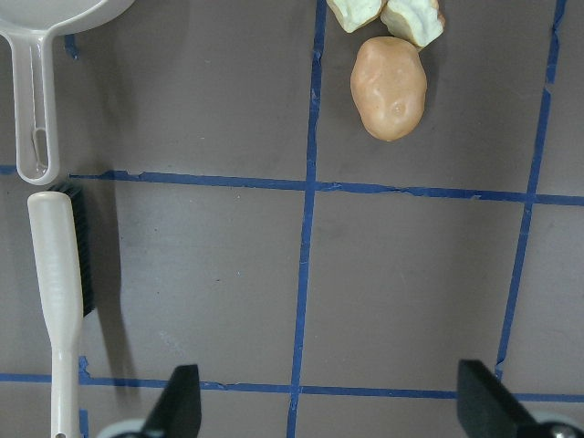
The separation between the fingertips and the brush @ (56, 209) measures 33.5 cm.
